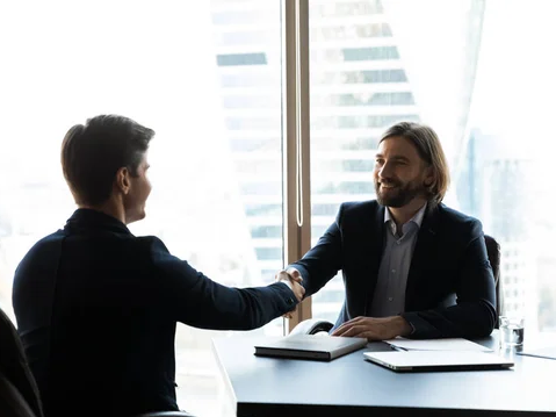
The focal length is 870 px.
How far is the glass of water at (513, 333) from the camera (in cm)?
216.2
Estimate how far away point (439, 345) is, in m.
2.17
